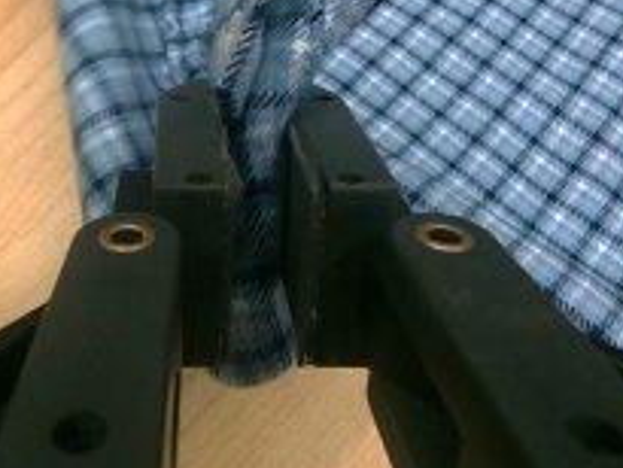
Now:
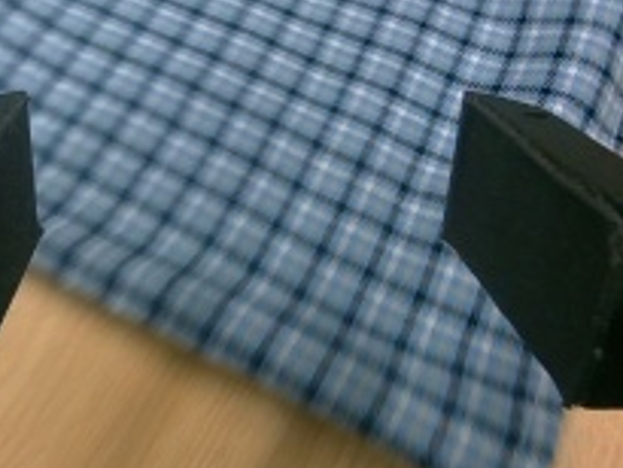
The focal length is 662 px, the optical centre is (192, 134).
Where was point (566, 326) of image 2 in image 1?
on the gripper
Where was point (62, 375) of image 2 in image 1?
hidden
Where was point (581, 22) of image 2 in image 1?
out of view
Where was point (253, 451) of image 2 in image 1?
hidden
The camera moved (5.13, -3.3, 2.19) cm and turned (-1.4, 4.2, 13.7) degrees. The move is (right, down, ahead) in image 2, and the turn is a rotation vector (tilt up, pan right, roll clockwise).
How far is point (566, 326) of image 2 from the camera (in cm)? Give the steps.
Same point in image 1: it moves with the camera, so can't triangulate
Estimated depth ≈ 7.5 cm
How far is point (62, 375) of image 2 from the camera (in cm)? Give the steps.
Same point in image 1: hidden, so can't triangulate
Estimated depth ≈ 13.5 cm
